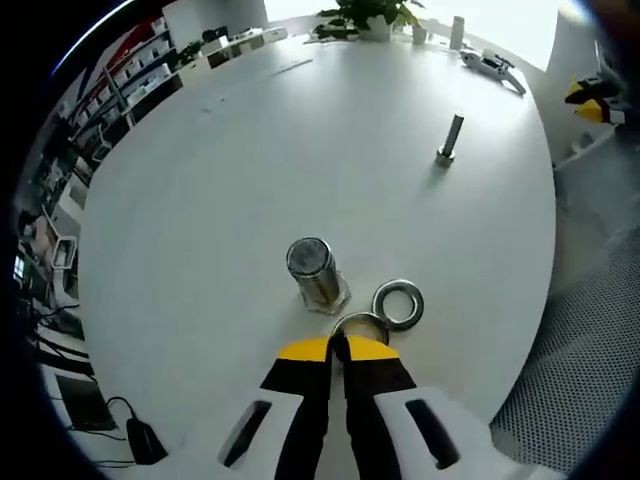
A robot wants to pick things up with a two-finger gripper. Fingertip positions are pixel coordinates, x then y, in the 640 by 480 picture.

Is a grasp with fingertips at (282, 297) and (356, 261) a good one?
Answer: Yes

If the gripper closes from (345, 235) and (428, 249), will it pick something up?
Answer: No

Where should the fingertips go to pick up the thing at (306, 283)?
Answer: [[268, 256], [377, 300]]

